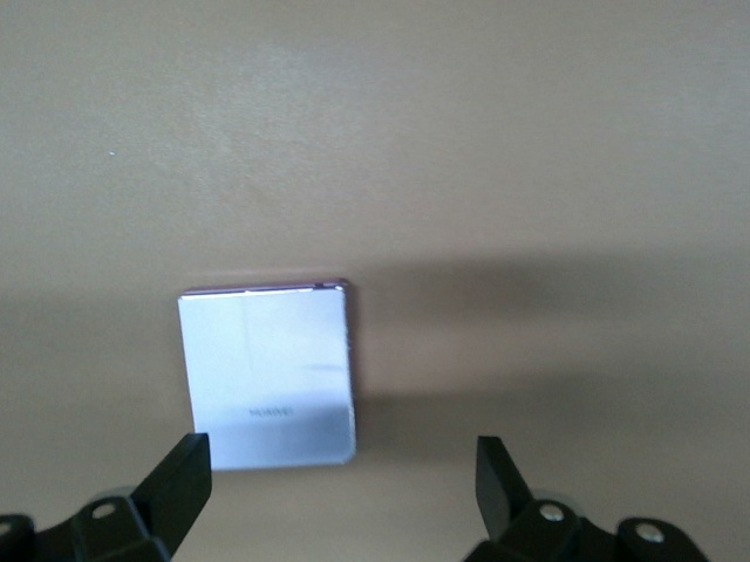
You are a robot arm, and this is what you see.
Homework: in the wrist camera image, how far above or below the gripper axis is the phone? Tell me briefly. -> Looks like 1.0 in up.
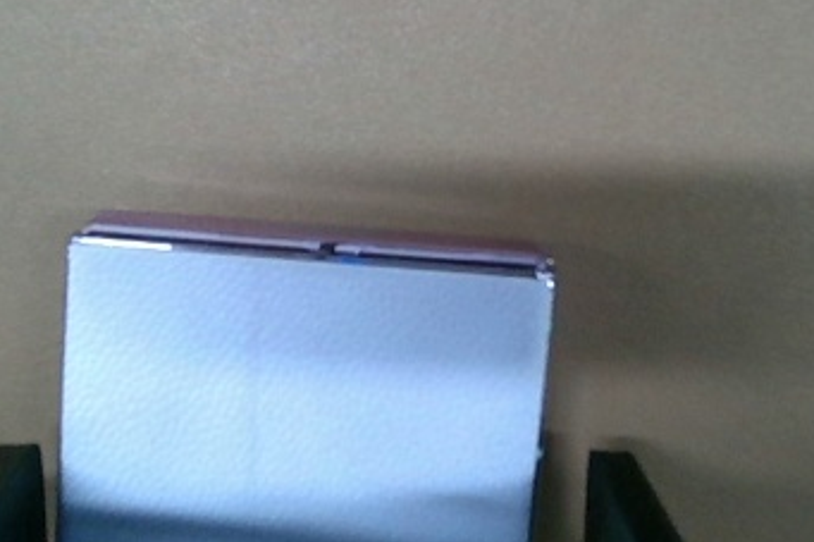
Homework: in the wrist camera image, how far above or below the gripper axis is the phone? Tell me briefly. -> Looks like 0.8 in up.
